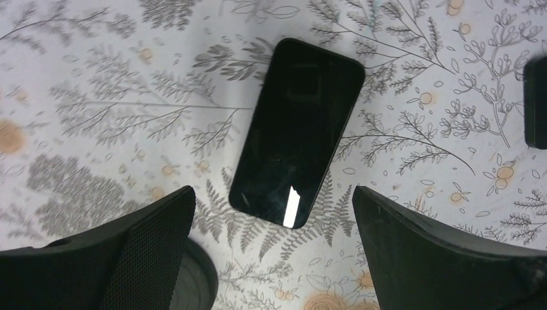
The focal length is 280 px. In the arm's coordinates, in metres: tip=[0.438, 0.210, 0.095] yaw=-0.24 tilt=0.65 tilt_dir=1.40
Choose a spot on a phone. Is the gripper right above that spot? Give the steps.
Phone: at (314, 80)
Going straight down, the gripper lands at: (281, 157)
Offset right in the image ≈ 0.025 m
Offset up in the image ≈ 0.062 m
Image right, in the arm's axes = (cos(yaw), sin(yaw)) = (cos(-0.24), sin(-0.24)) = (0.971, -0.238)
Image up, in the arm's axes = (-sin(yaw), cos(yaw)) = (0.238, 0.971)
Move = offset right * image right + offset up * image up = 0.025 * (0.971, -0.238) + 0.062 * (0.238, 0.971) = (0.039, 0.054) m
Goal = tip + move = (0.438, 0.210) + (0.039, 0.054) = (0.477, 0.264) m
Length of the move = sqrt(0.039^2 + 0.054^2) = 0.067 m
Lined up (within 0.02 m)? 0.067 >= 0.02, so no
